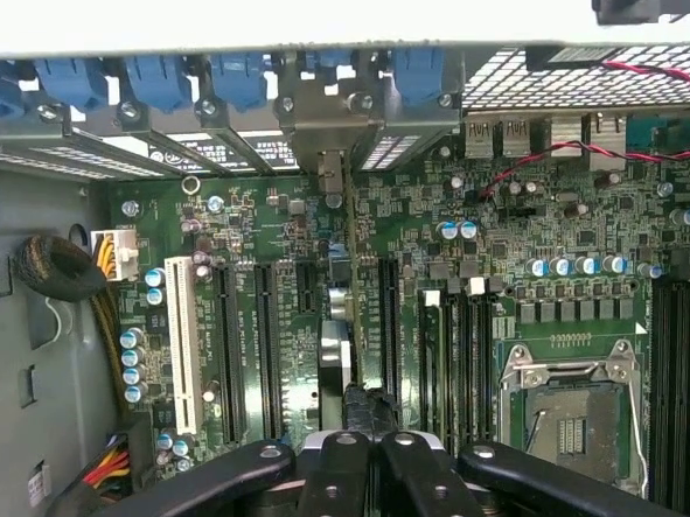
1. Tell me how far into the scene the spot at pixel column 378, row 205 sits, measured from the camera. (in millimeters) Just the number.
230
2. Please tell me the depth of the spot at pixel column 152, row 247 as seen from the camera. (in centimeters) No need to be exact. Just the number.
23
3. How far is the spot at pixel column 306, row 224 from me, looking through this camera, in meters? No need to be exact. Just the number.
0.23
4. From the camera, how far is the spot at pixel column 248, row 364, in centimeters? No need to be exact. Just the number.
23
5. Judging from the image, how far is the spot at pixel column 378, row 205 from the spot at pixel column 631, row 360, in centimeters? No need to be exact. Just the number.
16
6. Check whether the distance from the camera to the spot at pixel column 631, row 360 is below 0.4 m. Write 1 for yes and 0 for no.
1
